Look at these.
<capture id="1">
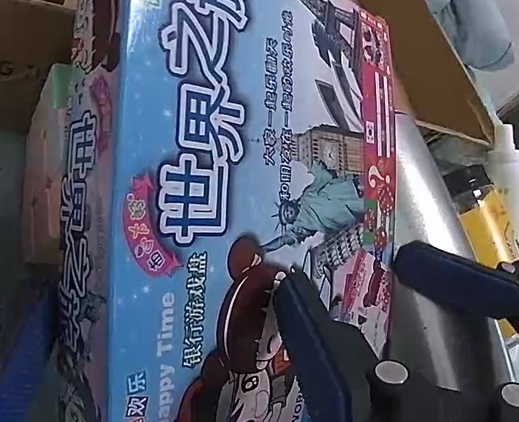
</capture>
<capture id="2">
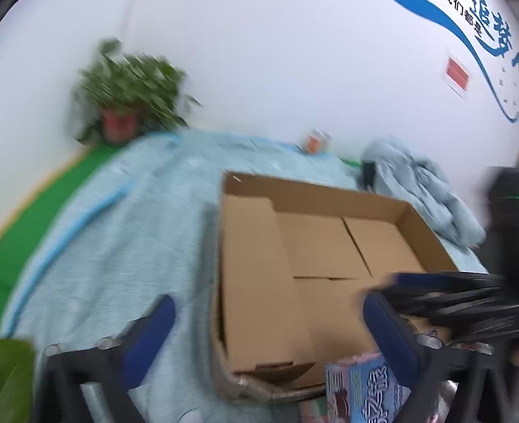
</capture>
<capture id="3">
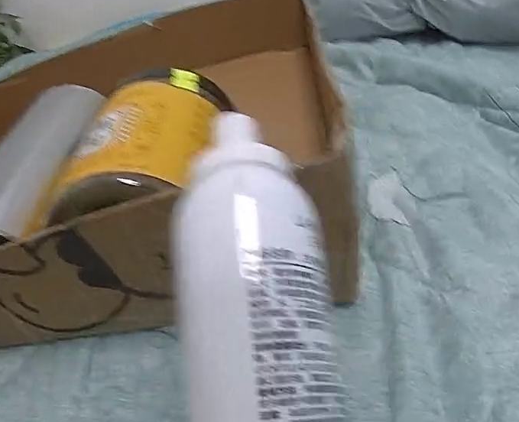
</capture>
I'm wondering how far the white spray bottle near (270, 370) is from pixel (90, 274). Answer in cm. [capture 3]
11.7
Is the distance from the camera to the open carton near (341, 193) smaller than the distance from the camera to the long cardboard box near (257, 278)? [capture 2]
no
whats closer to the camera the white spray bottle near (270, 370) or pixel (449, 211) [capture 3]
white spray bottle near (270, 370)
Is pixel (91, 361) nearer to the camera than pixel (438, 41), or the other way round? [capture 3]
pixel (91, 361)
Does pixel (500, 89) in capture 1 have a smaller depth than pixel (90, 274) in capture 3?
no
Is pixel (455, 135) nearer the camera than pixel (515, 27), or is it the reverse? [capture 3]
pixel (455, 135)
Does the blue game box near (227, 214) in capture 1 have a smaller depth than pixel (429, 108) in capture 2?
yes
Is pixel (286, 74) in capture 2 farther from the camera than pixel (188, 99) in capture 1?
yes
